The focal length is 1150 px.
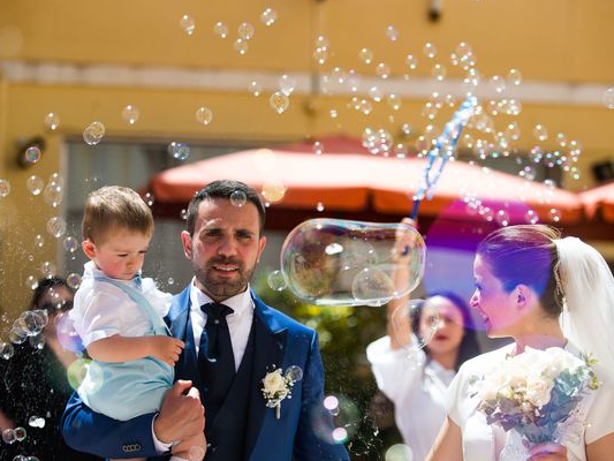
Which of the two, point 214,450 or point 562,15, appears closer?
point 214,450

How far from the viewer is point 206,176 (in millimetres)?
6004

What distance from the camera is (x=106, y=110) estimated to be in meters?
9.10

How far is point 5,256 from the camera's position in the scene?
3828 mm

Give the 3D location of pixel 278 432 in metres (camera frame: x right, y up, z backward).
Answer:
(-0.08, -0.56, -3.17)

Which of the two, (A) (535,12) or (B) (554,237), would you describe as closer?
(B) (554,237)

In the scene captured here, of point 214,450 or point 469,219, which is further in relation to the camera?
point 469,219

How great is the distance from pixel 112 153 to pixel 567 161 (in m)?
3.54

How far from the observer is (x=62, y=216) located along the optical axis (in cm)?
401

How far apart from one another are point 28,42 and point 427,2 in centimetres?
325

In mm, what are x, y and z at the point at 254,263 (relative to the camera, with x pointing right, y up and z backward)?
(-153, -95, -3314)

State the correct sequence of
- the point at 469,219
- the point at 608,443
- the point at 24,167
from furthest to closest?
the point at 24,167 > the point at 469,219 > the point at 608,443

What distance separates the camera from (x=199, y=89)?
9.22 m

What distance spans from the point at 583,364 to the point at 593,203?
3590mm

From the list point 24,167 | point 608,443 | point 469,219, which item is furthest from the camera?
point 24,167

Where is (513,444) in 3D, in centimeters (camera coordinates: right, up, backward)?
(58, -60, -321)

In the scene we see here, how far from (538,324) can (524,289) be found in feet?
0.35

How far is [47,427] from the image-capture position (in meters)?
3.65

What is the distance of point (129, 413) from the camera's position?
10.2ft

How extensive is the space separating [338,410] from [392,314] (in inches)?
25.9

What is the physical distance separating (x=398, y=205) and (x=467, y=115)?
1.45 m

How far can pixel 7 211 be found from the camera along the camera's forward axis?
3.95m

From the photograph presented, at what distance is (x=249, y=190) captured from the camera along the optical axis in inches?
132
